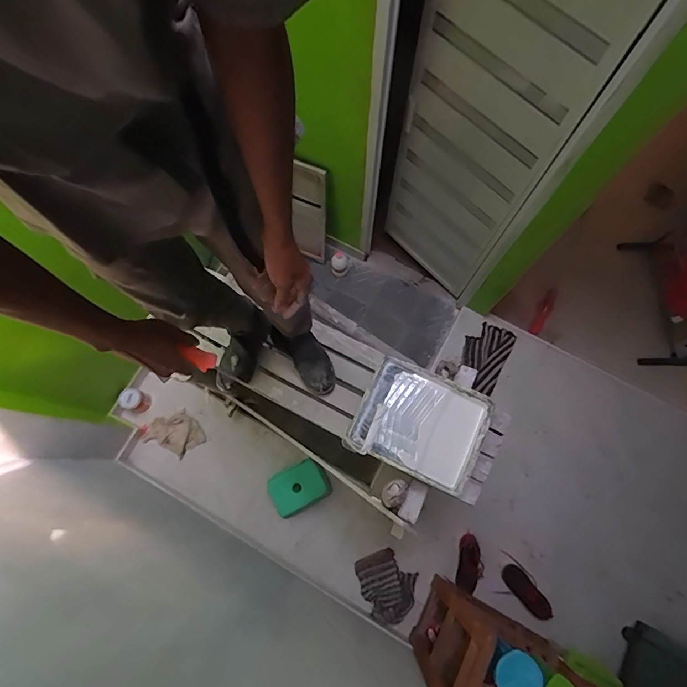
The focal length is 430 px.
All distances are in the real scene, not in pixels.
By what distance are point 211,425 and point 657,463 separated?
221.6 cm

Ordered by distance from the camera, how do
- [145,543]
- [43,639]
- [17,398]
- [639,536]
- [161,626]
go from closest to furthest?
[43,639]
[161,626]
[145,543]
[17,398]
[639,536]

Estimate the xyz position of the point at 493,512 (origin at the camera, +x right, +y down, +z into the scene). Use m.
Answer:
(0.739, 0.832, 2.096)

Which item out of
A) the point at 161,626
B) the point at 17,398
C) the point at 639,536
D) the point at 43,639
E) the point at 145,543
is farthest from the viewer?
the point at 639,536

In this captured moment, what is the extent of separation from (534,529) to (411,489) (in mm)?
1192

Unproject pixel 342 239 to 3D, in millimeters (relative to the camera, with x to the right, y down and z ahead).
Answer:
(-8, -598, 2456)

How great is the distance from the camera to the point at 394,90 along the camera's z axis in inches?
59.04

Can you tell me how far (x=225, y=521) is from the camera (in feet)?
6.783

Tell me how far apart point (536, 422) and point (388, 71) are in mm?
1757

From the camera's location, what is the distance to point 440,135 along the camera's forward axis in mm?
1720

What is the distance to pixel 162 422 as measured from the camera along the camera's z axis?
2235mm

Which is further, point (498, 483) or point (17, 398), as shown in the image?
point (498, 483)

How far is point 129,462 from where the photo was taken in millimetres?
2123

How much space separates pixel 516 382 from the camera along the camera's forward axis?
2.291 meters

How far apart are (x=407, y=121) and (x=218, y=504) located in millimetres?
1960

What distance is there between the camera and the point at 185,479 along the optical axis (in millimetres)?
2142

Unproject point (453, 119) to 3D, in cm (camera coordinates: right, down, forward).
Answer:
(41.5, -84.6, 160.9)

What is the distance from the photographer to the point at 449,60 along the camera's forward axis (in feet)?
4.686

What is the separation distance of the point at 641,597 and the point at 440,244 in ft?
6.230

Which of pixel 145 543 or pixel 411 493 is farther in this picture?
pixel 145 543

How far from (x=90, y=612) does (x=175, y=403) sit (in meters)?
1.428

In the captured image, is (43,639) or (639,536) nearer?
(43,639)

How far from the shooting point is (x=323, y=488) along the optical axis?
6.706ft
